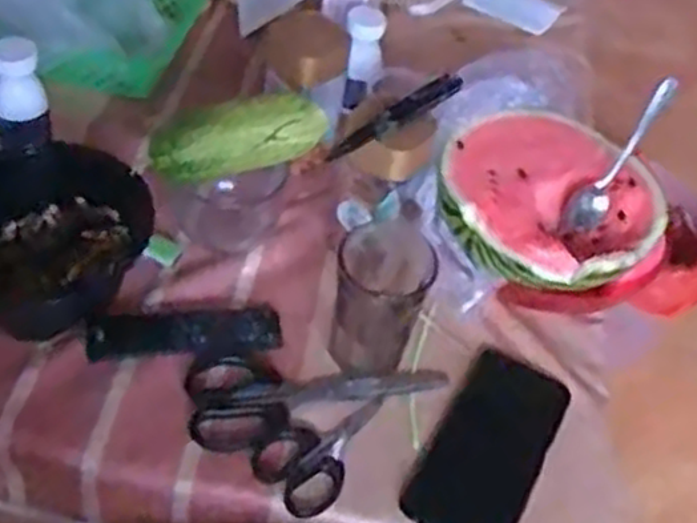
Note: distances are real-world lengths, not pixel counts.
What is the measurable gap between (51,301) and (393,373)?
0.888 feet

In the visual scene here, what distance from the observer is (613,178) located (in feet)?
2.42

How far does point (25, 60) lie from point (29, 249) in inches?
6.74

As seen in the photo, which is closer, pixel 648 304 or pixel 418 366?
pixel 418 366

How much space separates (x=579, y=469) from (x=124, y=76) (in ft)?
1.82

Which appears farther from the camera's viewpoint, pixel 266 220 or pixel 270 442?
pixel 266 220

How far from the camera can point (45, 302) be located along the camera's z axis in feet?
2.25

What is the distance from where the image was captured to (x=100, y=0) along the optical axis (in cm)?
92.3

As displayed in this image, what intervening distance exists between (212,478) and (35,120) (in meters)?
0.38

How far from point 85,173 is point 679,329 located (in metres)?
0.94

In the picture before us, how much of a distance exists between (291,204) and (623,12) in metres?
1.25

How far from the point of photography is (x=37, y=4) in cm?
89.9

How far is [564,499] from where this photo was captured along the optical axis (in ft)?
2.18

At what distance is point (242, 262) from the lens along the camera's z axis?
759 mm

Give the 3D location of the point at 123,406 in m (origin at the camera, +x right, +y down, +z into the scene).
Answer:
(-0.169, 0.107, 0.675)

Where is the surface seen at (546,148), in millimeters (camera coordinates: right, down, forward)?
(169, -98, 761)

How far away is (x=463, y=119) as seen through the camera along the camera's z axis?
2.492 ft

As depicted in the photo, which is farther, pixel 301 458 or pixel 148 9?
pixel 148 9

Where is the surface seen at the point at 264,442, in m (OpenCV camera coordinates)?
(-0.062, 0.129, 0.662)

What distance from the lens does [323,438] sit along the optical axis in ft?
2.20

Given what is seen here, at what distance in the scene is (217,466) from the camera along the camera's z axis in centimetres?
64.6

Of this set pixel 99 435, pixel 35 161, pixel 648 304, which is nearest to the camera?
pixel 99 435

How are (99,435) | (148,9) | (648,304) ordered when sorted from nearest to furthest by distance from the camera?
(99,435)
(148,9)
(648,304)
